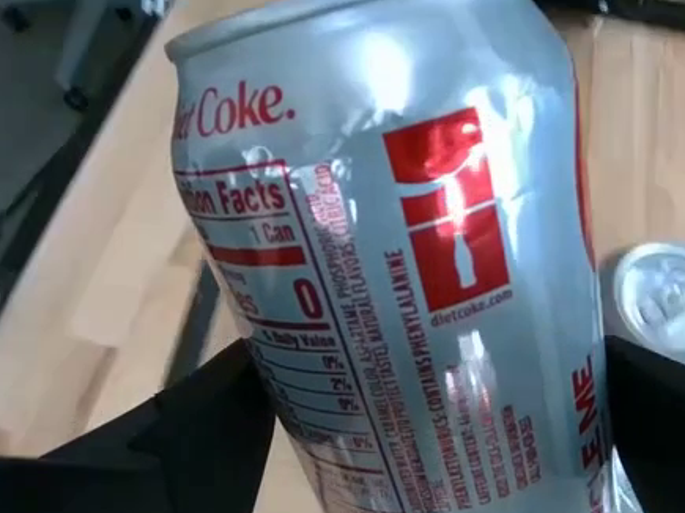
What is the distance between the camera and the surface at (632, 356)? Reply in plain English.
Its depth is about 3 inches.
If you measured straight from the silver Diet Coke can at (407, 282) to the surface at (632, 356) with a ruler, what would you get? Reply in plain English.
About 2 inches, straight-line.
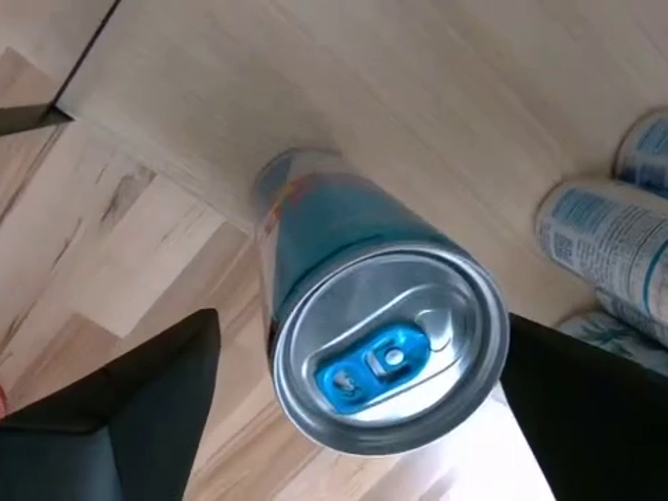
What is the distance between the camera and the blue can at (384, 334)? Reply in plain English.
Its depth is about 4 inches.
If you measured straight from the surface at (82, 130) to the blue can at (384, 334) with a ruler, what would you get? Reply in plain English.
About 8 inches, straight-line.
